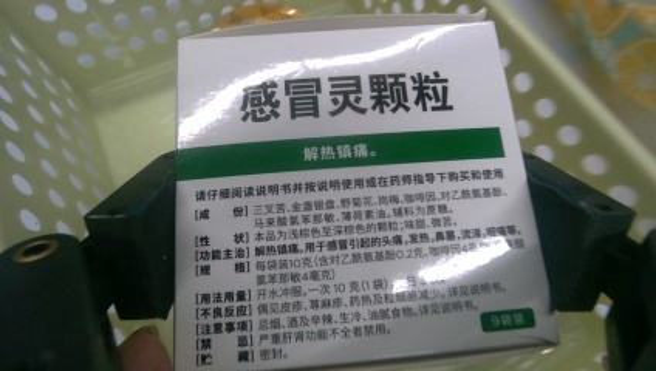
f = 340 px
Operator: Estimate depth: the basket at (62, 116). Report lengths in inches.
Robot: 6.8
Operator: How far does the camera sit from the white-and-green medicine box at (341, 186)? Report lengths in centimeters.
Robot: 6.9
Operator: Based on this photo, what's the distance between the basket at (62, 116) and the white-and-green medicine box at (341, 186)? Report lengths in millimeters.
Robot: 178
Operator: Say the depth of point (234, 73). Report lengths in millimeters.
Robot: 72
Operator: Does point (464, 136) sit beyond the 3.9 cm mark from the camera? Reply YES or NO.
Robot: YES
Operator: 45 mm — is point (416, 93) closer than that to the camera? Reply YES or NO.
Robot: NO
